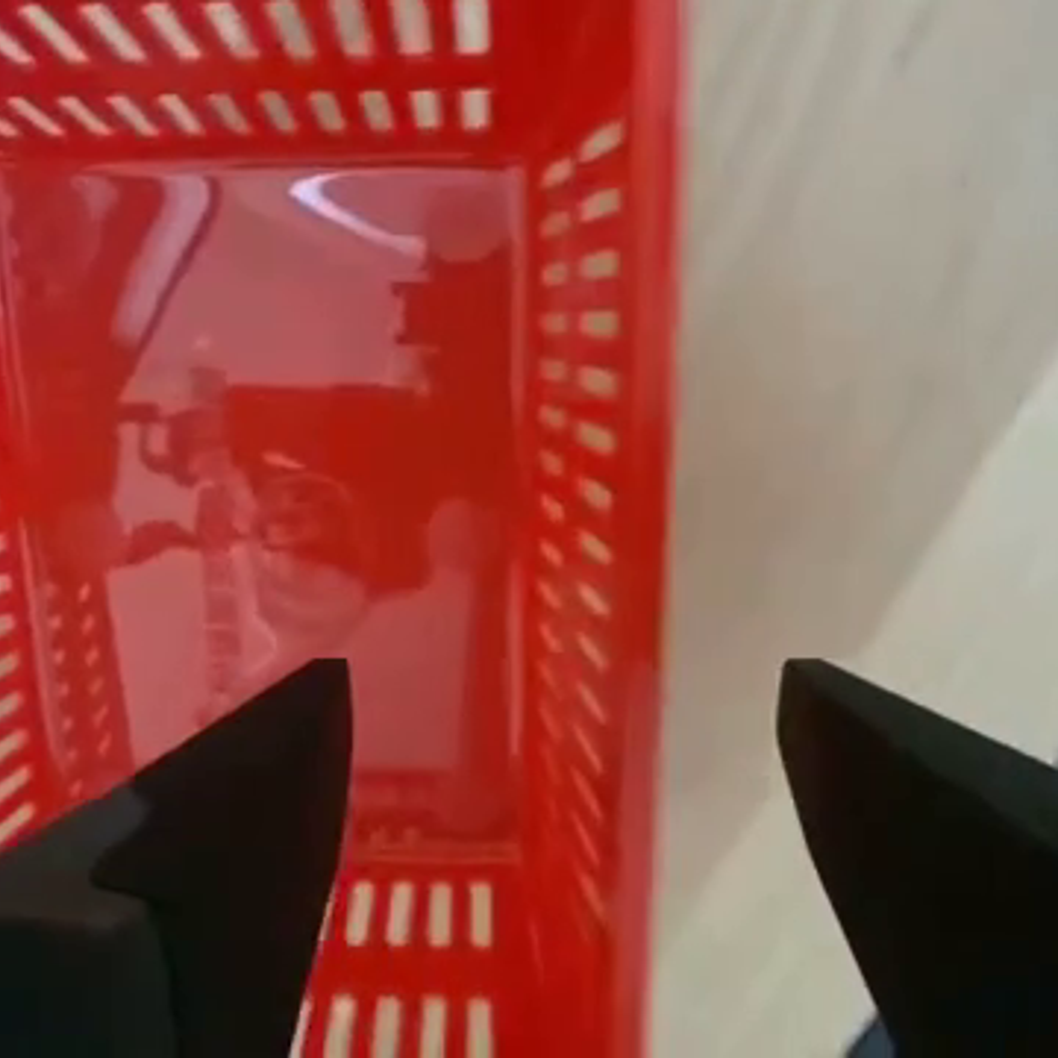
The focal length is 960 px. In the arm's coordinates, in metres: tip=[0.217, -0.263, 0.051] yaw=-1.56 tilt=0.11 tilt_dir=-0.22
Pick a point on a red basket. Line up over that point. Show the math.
Red basket: pixel (148, 298)
Where the gripper would land: (530, 593)
Offset right in the image ≈ -0.057 m
Offset up in the image ≈ 0.046 m
Image right, in the arm's axes = (cos(yaw), sin(yaw)) = (cos(-1.56), sin(-1.56)) = (0.011, -1.000)
Image up, in the arm's axes = (-sin(yaw), cos(yaw)) = (1.000, 0.011)
Move = offset right · image right + offset up · image up = -0.057 · (0.011, -1.000) + 0.046 · (1.000, 0.011) = (0.045, 0.058) m
Goal = tip + move = (0.217, -0.263) + (0.045, 0.058) = (0.262, -0.205) m
Length of the move = √(0.045² + 0.058²) = 0.073 m
Lined up to begin with (within 0.02 m)? 0.073 ≥ 0.02, so no
